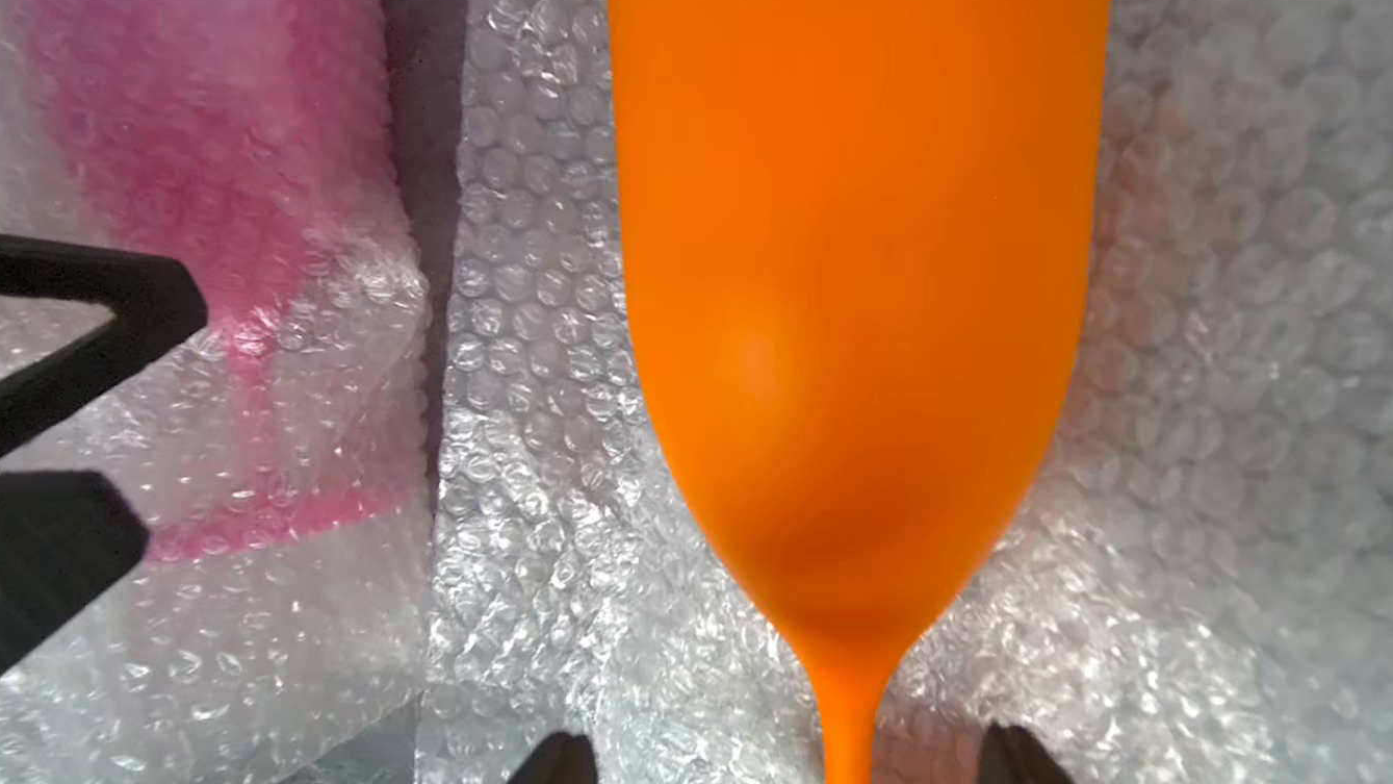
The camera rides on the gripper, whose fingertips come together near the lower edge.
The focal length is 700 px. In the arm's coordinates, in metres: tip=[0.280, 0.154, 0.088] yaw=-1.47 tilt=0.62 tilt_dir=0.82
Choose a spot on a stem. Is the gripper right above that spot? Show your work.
Stem: at (846, 772)
Going straight down, the gripper lands at: (833, 716)
Gap right in the picture ≈ 0.001 m
Gap up in the picture ≈ -0.009 m
Picture right, in the arm's axes = (cos(yaw), sin(yaw)) = (cos(-1.47), sin(-1.47)) = (0.101, -0.995)
Picture up, in the arm's axes = (-sin(yaw), cos(yaw)) = (0.995, 0.101)
Move = gap right * picture right + gap up * picture up = 0.001 * (0.101, -0.995) + (-0.009) * (0.995, 0.101) = (-0.009, -0.002) m
Goal = tip + move = (0.280, 0.154) + (-0.009, -0.002) = (0.271, 0.152) m
Length of the move = sqrt((-0.009)^2 + (-0.002)^2) = 0.009 m
Lined up (within 0.02 m)? 0.009 < 0.02, so yes
